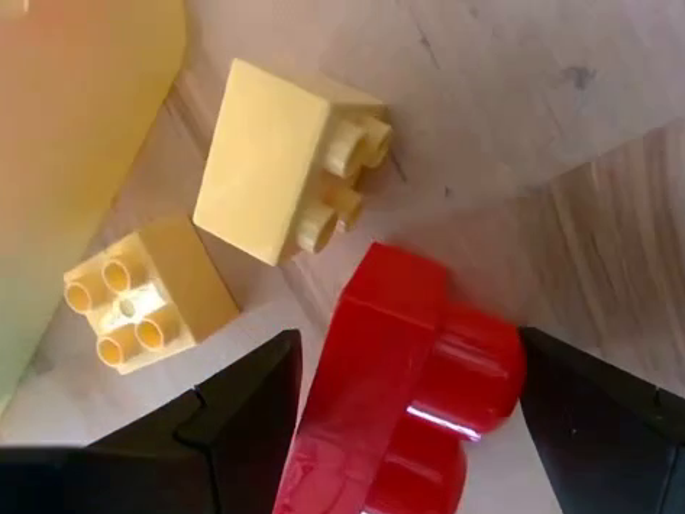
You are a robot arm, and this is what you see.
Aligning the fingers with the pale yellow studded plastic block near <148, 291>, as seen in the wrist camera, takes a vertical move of 0.010 meters up.
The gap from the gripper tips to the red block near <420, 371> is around 0.022 meters.
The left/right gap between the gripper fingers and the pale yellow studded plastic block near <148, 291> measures 0.064 meters left.
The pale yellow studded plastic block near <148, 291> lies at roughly 0.115 meters from the camera.
